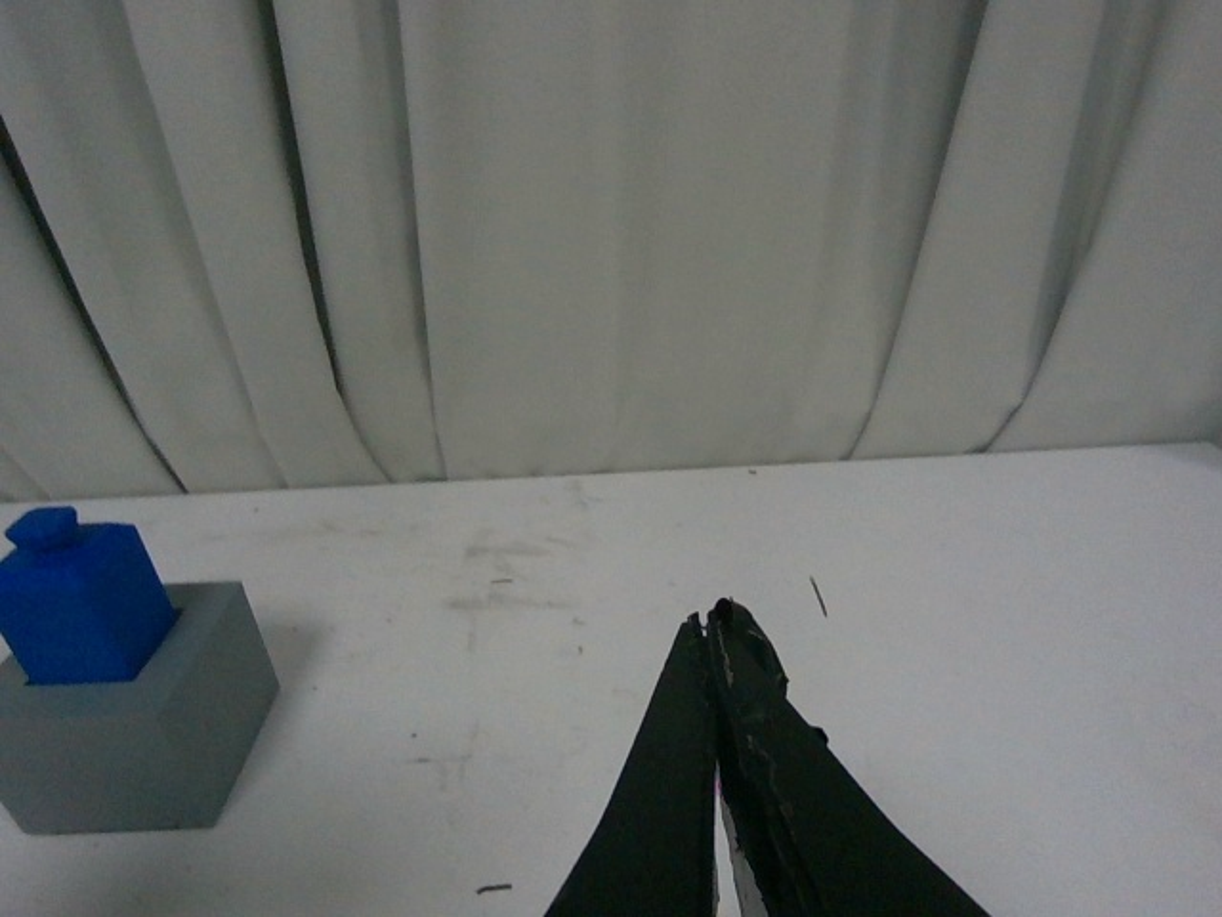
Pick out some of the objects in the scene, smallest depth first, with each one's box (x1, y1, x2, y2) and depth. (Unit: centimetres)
- blue block with knob: [0, 506, 176, 684]; 31.4 cm
- gray box: [0, 583, 279, 835]; 33.2 cm
- white curtain: [0, 0, 1222, 499]; 47.4 cm

